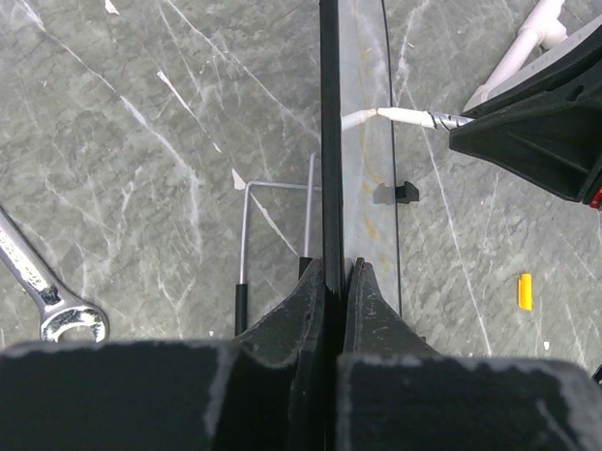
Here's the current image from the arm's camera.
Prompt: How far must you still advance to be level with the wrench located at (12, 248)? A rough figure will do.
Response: I'd say 4 in.

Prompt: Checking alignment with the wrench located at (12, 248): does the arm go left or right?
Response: I'm going with left.

